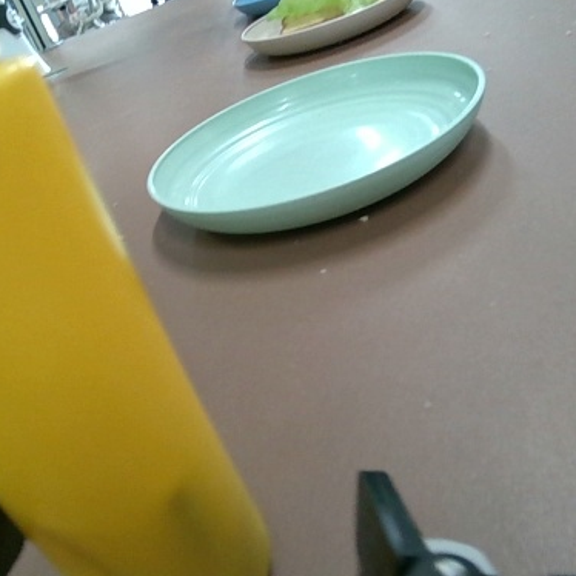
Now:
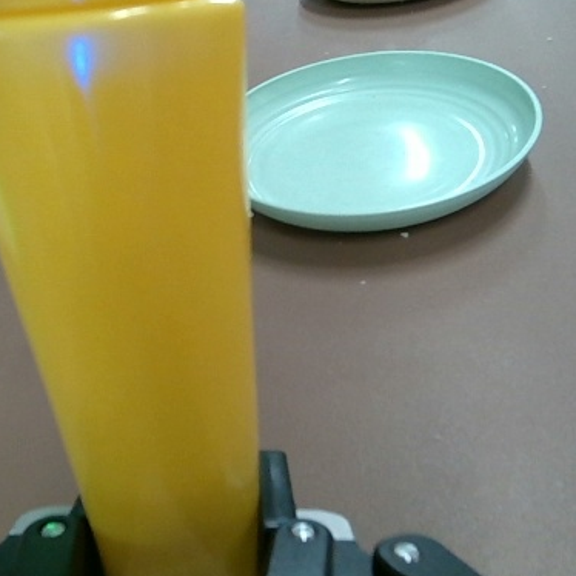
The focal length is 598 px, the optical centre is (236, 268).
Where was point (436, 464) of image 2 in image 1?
[430, 435]
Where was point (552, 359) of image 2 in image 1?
[548, 295]
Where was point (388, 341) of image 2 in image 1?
[357, 319]
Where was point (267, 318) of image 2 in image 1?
[220, 328]
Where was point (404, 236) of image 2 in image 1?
[363, 220]
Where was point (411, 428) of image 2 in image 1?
[395, 403]
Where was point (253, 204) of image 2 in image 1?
[195, 219]
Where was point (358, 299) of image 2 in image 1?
[319, 288]
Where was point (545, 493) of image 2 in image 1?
[573, 439]
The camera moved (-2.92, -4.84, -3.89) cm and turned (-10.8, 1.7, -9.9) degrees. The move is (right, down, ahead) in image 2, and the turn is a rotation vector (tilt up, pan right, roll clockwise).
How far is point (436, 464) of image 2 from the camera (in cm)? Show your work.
In image 1: (430, 435)
Lens distortion: small
Without the rotation = (430, 435) rotated by (10.8, -1.7, 9.9) degrees = (383, 345)
Disparity in y = 345 − 464 = -119 px
Pixels from centre = 345 − 268 = 77 px
Depth = (focal length × move down − pixels from centre × move ahead) ÷ disparity = (598 × (-4.84) − 77 × (-3.89)) ÷ (-119) = (-2894.32 − (-299.53)) ÷ (-119) = -2594.79 ÷ (-119) = 21.8 cm
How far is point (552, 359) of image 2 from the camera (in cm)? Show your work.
In image 1: (548, 295)
Lens distortion: small
Without the rotation = (548, 295) rotated by (10.8, -1.7, 9.9) degrees = (527, 234)
Disparity in y = 234 − 359 = -125 px
Pixels from centre = 234 − 268 = -34 px
Depth = (focal length × move down − pixels from centre × move ahead) ÷ disparity = (598 × (-4.84) − (-34) × (-3.89)) ÷ (-125) = (-2894.32 − 132.26) ÷ (-125) = -3026.58 ÷ (-125) = 24.2 cm
